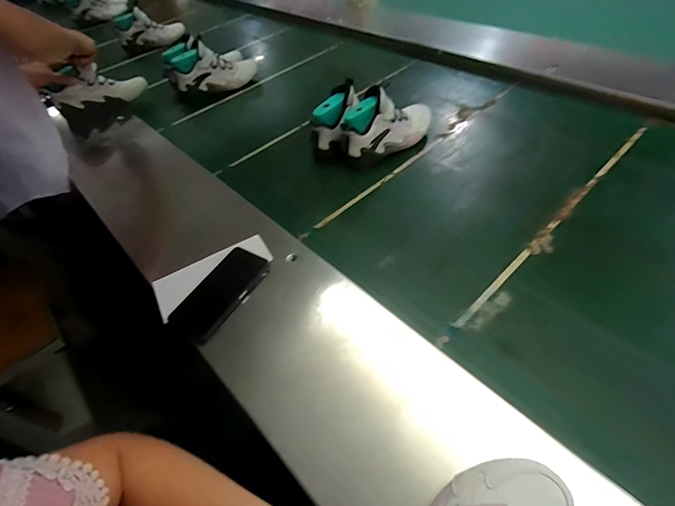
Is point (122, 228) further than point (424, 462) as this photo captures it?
Yes

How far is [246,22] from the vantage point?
5.739 feet

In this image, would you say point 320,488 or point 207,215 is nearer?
point 320,488

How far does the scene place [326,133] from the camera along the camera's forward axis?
0.777 m

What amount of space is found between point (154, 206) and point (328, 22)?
1051mm

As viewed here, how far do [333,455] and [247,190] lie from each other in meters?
0.685

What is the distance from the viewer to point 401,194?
2.478 ft

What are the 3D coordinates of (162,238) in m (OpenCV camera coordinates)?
(-0.878, -0.073, 1.825)

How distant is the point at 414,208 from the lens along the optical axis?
73.7 centimetres

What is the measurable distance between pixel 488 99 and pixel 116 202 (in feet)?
4.529

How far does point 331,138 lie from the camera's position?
0.788 metres

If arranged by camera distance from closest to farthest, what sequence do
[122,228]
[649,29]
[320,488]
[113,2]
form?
[320,488] → [122,228] → [113,2] → [649,29]

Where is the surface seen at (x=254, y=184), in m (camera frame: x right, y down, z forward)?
(-0.212, -0.174, 0.938)

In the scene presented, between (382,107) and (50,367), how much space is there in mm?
1298

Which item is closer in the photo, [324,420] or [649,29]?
[324,420]

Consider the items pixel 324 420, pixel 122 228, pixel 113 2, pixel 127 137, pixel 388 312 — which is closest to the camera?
pixel 324 420

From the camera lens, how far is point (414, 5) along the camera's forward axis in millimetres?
2076

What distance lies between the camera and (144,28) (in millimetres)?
1439

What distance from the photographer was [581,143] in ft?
2.581

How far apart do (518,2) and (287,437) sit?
8.644 feet

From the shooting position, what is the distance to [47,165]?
2.641ft

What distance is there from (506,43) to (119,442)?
2.508m

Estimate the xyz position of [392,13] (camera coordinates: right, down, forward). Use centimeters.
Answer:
(30.3, -133.8, 208.9)
